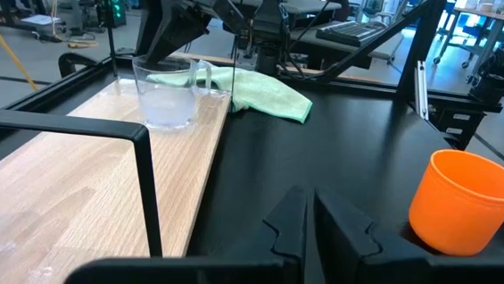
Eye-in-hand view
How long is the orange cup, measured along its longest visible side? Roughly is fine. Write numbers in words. Eleven centimetres.
